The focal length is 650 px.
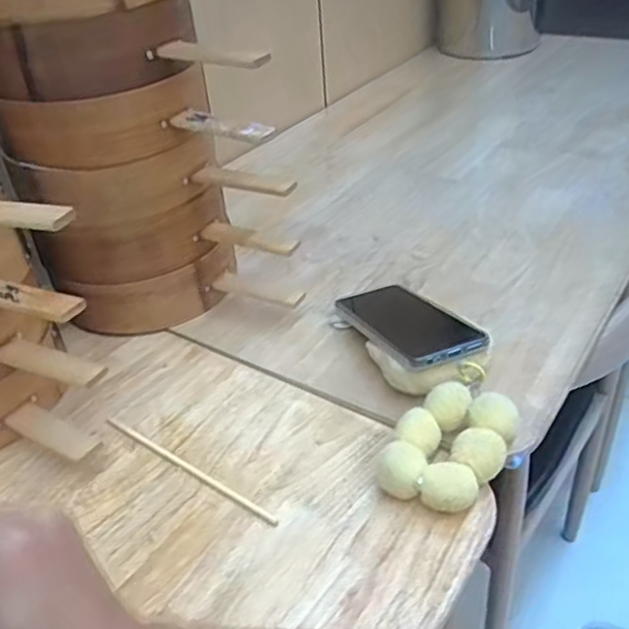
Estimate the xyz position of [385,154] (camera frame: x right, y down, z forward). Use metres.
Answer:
(0.108, -0.242, 0.987)

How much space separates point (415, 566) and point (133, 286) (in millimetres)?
371

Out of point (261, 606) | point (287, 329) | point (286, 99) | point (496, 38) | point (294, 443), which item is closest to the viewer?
point (261, 606)

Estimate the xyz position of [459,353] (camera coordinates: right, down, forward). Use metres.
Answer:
(0.119, 0.032, 0.532)

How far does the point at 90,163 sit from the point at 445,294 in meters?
0.366

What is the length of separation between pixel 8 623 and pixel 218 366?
40.1 cm

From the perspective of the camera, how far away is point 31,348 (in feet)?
1.713

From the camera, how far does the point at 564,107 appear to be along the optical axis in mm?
1097

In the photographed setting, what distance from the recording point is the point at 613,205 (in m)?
0.787

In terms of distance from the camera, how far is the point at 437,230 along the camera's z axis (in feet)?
2.597

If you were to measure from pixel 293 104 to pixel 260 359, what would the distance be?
26.20 inches

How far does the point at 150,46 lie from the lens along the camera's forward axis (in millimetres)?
537

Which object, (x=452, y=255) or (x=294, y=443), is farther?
(x=452, y=255)

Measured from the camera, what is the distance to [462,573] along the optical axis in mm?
434

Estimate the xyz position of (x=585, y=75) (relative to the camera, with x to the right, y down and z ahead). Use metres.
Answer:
(0.513, -0.453, 1.231)

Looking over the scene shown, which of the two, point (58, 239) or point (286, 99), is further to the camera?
point (286, 99)

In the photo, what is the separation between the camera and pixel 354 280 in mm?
719

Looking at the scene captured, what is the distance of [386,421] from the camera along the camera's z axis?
0.546 metres

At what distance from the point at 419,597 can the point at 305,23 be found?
3.104 ft

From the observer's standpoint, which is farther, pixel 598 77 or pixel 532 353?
pixel 598 77

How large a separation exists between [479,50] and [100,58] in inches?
40.59

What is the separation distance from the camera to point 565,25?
173.5cm

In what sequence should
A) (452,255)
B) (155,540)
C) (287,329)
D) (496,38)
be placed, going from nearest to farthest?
(155,540)
(287,329)
(452,255)
(496,38)
